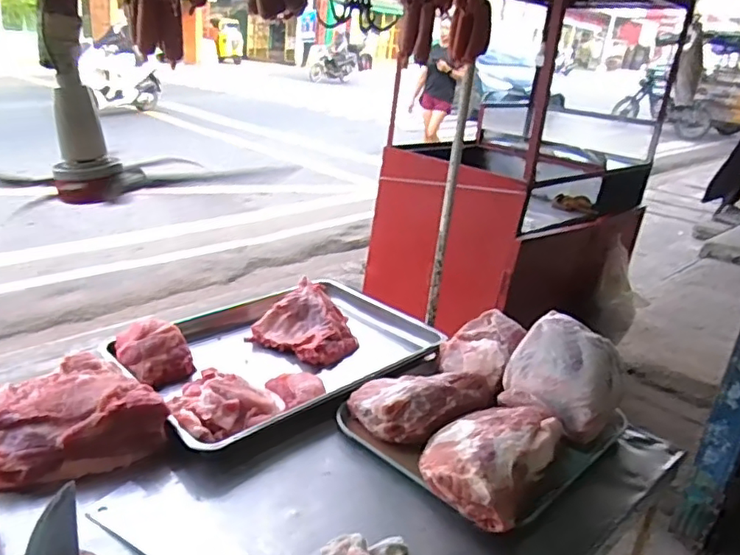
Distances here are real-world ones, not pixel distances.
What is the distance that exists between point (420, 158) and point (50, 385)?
4.572 feet

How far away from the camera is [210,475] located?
0.836m

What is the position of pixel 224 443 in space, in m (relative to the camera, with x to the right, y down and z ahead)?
(-0.216, 0.246, 0.831)

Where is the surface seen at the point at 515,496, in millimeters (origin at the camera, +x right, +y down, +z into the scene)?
(184, 281, 752)

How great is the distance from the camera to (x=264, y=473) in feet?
2.753

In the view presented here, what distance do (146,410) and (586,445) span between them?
68.7 centimetres

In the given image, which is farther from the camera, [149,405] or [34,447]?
[149,405]

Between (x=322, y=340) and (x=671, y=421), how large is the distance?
1553mm

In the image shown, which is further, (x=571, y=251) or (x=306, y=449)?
(x=571, y=251)

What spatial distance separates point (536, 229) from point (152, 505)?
152.6 cm

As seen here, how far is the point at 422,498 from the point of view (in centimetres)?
81.0

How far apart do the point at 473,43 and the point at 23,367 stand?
2029 millimetres

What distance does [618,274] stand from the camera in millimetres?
2201

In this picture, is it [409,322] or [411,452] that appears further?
[409,322]

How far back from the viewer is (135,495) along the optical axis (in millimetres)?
762

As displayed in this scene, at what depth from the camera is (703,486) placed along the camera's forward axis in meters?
1.713

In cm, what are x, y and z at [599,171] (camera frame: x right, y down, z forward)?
(84.3, -39.2, 219.8)

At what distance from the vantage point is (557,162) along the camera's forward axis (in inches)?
88.23

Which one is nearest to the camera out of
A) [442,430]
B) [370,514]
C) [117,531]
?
[117,531]

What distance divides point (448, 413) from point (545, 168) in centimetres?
159.2

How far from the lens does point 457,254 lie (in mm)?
1924

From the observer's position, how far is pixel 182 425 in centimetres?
82.9

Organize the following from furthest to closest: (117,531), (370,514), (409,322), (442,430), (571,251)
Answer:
(571,251) > (409,322) > (442,430) > (370,514) > (117,531)
